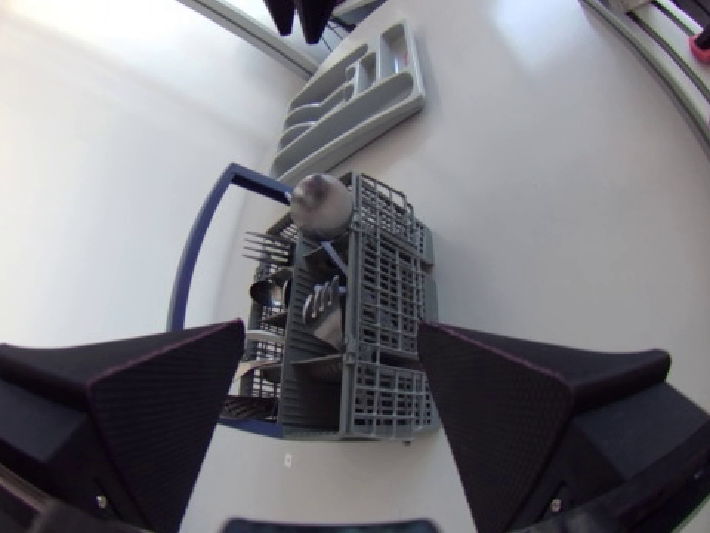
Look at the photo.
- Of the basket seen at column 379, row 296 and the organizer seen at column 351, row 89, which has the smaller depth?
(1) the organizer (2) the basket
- 2
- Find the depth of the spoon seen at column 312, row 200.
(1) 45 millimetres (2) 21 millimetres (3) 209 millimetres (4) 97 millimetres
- 3
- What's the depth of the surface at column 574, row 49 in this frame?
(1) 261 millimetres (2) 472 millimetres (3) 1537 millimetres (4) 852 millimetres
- 1
